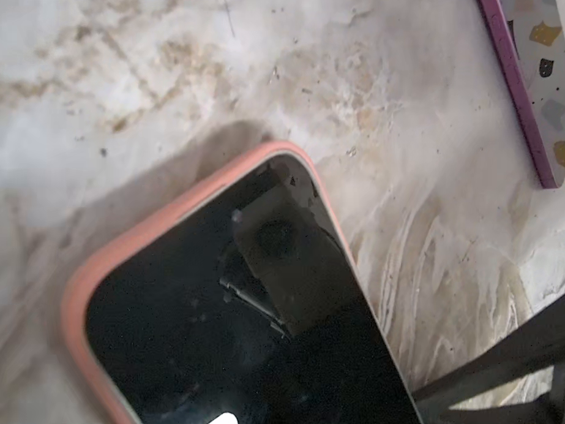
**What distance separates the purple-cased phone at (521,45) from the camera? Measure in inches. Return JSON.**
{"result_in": 8.8}

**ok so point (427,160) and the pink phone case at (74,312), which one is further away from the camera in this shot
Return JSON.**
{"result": "point (427,160)"}

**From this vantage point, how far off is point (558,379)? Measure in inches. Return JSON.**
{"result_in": 5.9}

